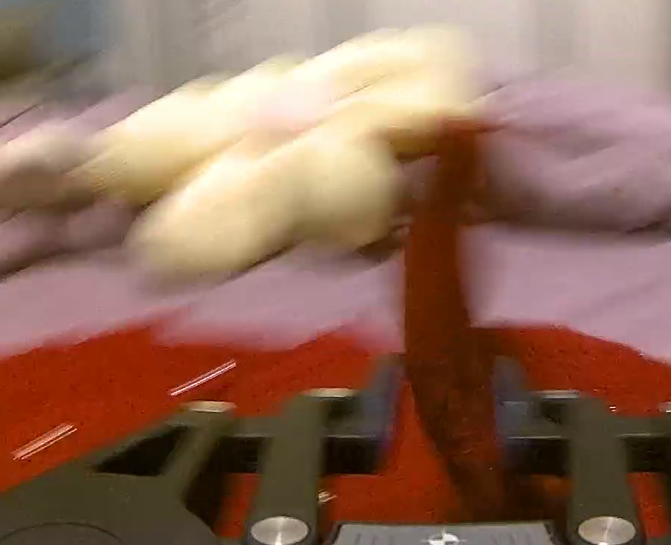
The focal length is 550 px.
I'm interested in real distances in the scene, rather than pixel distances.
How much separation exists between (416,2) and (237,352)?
191.0 cm

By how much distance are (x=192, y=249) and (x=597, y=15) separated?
5.954 ft

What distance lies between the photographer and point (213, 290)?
63.3cm

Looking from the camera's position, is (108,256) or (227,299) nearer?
(227,299)

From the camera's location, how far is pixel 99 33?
7.950 ft

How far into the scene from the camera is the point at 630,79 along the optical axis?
1793 mm

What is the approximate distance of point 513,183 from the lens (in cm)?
60.8

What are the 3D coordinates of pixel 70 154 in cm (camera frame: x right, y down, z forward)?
(-40.0, -16.5, 74.5)

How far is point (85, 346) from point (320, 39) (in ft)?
6.475

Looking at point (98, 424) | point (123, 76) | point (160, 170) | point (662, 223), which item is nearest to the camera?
point (98, 424)

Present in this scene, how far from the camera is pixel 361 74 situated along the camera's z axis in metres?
0.798

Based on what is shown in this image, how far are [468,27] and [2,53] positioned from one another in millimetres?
1768

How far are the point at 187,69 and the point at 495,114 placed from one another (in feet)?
6.919

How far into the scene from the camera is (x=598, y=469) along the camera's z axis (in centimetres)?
6.7

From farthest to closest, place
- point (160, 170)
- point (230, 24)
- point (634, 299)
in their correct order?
1. point (230, 24)
2. point (160, 170)
3. point (634, 299)

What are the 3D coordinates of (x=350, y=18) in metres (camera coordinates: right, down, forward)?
(0.032, -1.024, 2.091)

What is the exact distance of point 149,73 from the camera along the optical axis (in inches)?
99.68

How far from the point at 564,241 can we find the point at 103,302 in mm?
554

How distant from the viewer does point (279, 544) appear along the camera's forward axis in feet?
0.192

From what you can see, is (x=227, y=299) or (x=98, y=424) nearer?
(x=98, y=424)

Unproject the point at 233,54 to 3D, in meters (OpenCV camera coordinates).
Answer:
(-0.487, -0.956, 2.333)

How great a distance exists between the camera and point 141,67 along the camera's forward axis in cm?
253.2

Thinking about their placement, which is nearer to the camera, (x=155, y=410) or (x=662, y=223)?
(x=155, y=410)
